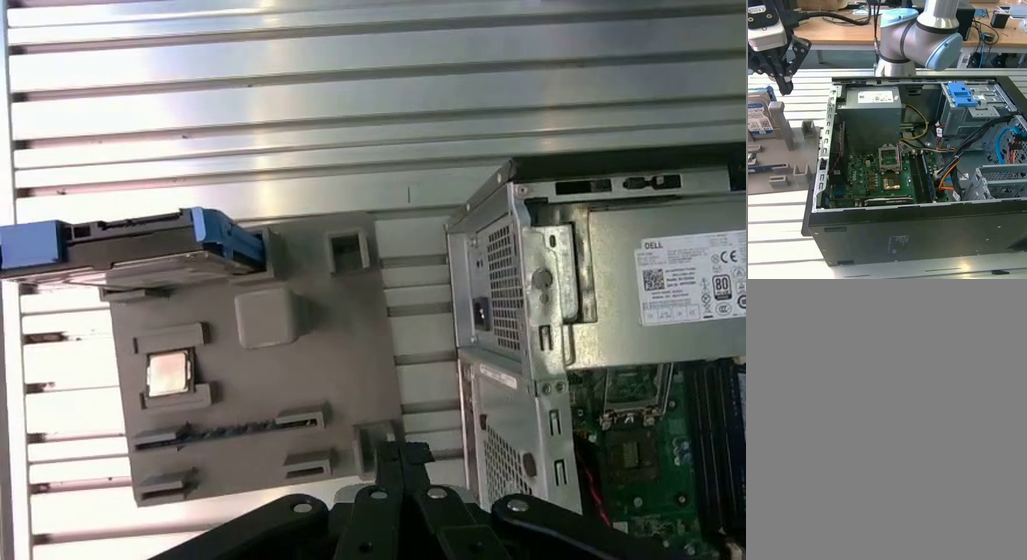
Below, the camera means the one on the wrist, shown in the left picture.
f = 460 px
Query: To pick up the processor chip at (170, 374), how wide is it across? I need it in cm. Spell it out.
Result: four centimetres
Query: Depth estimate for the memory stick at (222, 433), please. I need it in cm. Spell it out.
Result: thirty-five centimetres
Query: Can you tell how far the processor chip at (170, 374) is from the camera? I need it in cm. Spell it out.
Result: thirty-five centimetres
